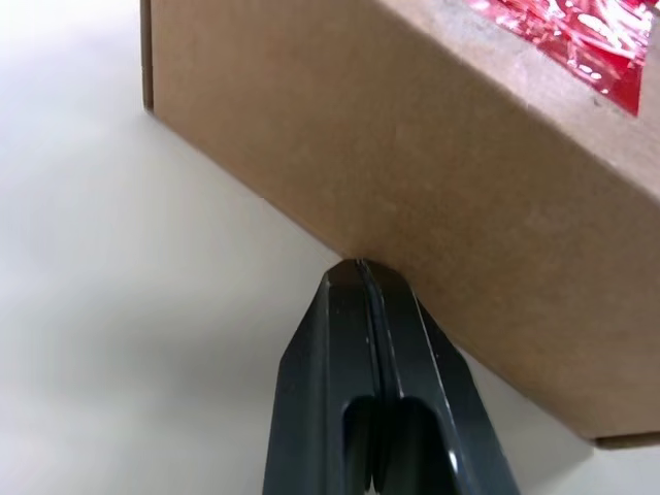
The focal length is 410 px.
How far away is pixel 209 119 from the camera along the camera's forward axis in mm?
98

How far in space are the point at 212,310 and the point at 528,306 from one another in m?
0.066

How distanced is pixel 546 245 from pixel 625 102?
29mm

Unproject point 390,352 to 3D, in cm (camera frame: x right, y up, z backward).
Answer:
(0.9, -1.5, -6.0)

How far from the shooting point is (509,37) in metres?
0.065

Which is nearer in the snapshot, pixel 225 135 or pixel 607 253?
pixel 607 253

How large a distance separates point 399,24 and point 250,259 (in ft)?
0.198

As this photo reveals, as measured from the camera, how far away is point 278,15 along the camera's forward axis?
68 millimetres

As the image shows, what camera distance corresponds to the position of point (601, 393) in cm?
8.8

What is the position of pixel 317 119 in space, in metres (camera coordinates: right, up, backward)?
(-0.002, 0.024, -0.075)

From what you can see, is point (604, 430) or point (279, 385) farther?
point (604, 430)

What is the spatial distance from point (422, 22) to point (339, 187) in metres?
0.035

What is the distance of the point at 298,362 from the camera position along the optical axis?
64 mm

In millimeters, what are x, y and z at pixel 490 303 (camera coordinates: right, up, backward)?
(34, -11, -85)

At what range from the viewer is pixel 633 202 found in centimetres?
5.8

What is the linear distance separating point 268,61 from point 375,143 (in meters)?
0.026

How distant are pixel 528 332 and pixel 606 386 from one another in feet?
0.068

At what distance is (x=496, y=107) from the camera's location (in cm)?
5.9

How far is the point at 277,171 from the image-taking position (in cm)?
9.5

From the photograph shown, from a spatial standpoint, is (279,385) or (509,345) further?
(509,345)

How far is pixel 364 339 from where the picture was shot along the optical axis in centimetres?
6.3
